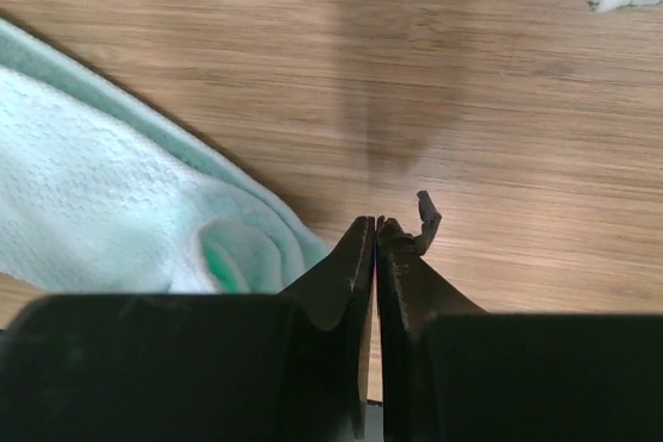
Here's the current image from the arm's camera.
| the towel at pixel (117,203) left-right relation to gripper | left |
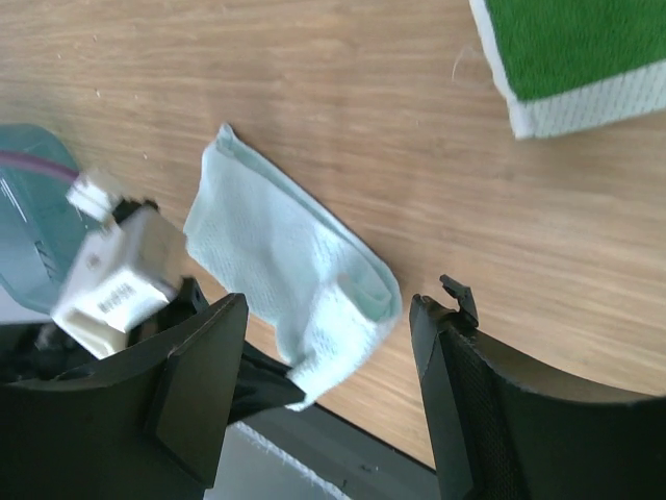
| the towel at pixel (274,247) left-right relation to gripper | left |
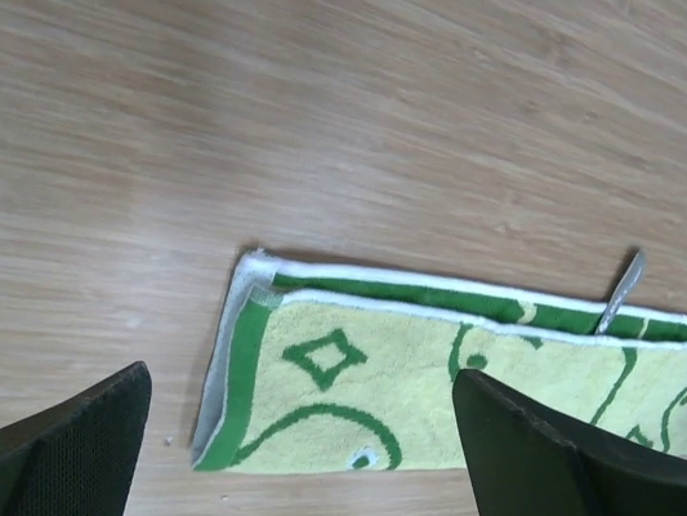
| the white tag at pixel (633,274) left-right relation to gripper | right |
